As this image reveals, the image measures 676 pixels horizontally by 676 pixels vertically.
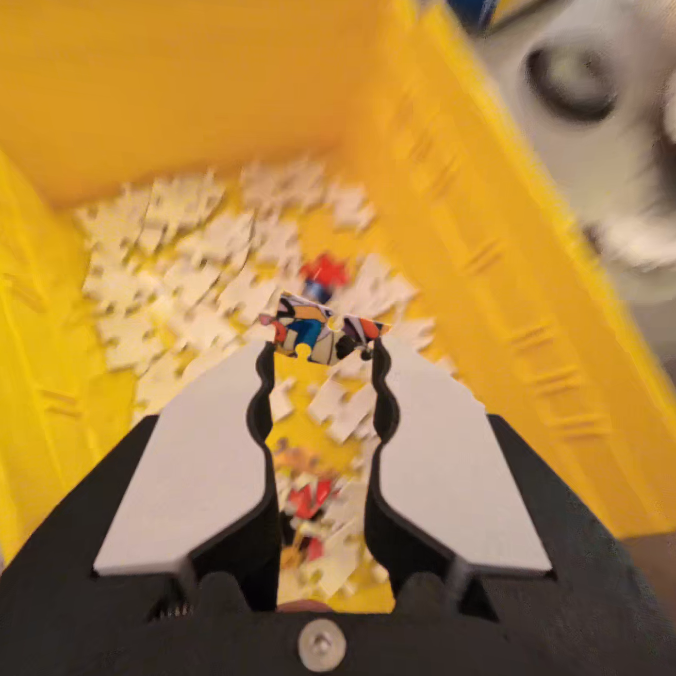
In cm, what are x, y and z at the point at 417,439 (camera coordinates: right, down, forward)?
(1.7, 2.3, 8.4)

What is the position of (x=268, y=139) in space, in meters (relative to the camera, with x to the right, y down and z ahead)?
(-0.044, -0.119, 0.253)

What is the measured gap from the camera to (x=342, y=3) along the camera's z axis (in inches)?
8.07

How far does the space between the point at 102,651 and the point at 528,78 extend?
1.455 feet

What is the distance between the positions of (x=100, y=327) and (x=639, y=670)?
0.761 feet

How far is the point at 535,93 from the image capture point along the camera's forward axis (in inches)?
13.97

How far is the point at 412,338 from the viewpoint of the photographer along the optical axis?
24.5cm

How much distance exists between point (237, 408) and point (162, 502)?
0.094 ft

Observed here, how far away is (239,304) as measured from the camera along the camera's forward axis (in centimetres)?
22.8

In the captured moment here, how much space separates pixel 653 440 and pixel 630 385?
0.91 inches

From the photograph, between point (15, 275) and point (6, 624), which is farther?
point (15, 275)

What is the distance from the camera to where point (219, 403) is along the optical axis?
94 mm

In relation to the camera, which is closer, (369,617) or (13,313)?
(369,617)

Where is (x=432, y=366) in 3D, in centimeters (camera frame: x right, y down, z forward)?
(2.6, 0.9, 11.1)

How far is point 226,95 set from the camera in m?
0.217

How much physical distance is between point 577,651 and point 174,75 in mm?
247

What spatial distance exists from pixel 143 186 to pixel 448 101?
0.573ft

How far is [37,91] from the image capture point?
6.90 inches

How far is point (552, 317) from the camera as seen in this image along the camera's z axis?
0.180 metres

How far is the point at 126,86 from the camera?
19.1cm
